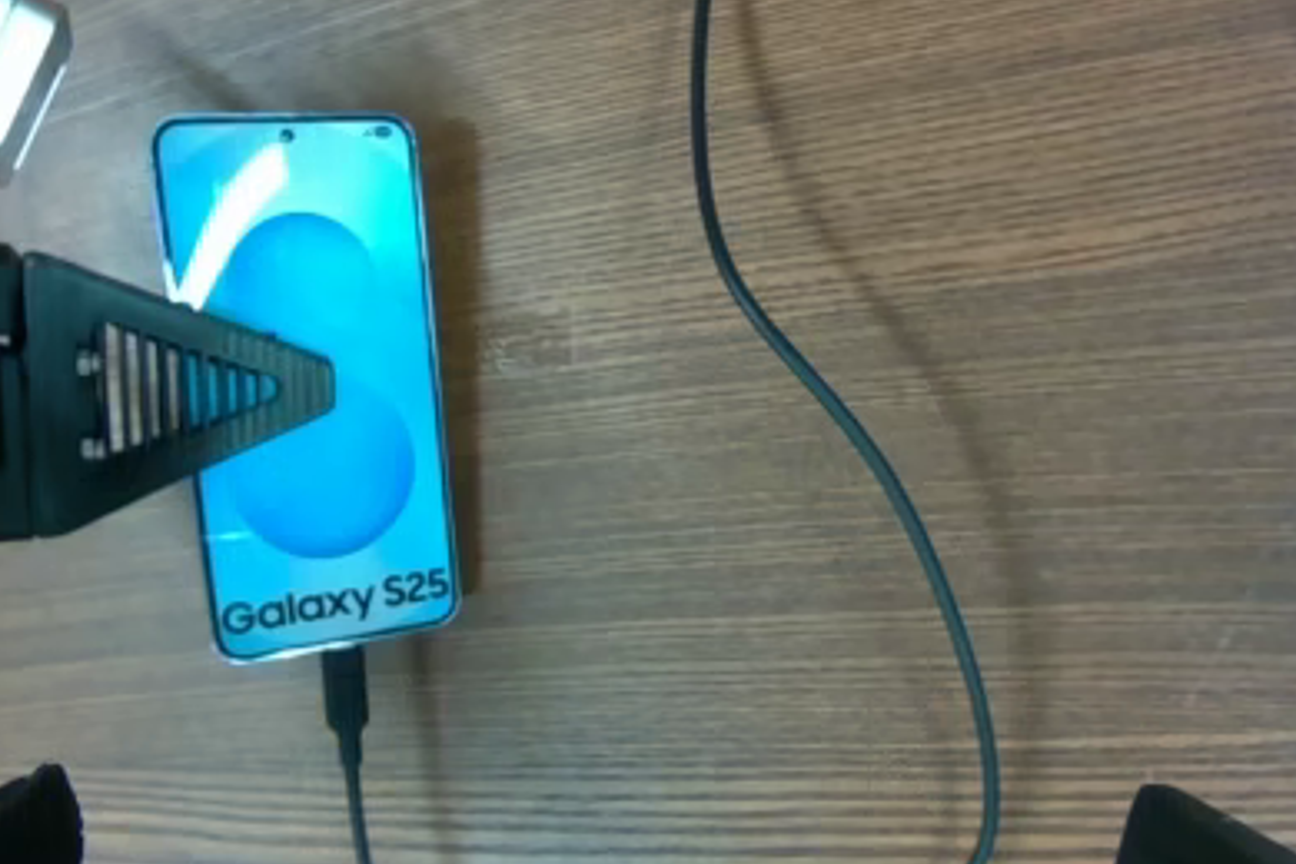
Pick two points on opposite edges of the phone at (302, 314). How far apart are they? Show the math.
Real span: about 14.4 cm
Endpoints: (280, 119), (339, 644)
Span in pixels = sqrt((339 - 280)^2 + (644 - 119)^2) = 528 px
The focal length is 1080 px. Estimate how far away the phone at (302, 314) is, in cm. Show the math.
Distance = focal length * real span / span in pixels = 1080 * 14.4 / 528 = 29.5 cm
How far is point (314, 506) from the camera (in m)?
0.295
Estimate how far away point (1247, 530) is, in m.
0.260
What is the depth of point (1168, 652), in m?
0.267
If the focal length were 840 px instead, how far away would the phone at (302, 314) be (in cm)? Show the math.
Distance = focal length * real span / span in pixels = 840 * 14.4 / 528 = 22.9 cm
